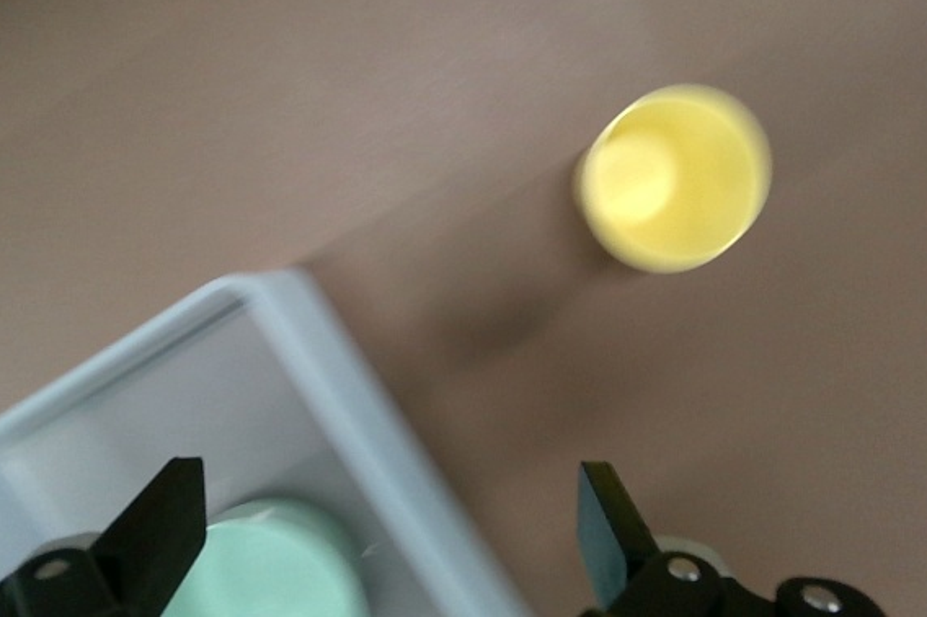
The bowl at (258, 568) — how much sideways and how much up or down to line up?
(a) 9 cm to the right, 14 cm up
(b) 9 cm to the left, 14 cm down
(c) 9 cm to the left, 14 cm up
(d) 9 cm to the right, 14 cm down
(b) 9 cm to the left, 14 cm down
Given the gripper's current pointing direction, how far ahead of the fingertips is the bowl at (258, 568)?
(a) 17 cm
(b) 36 cm
(c) 76 cm
(a) 17 cm
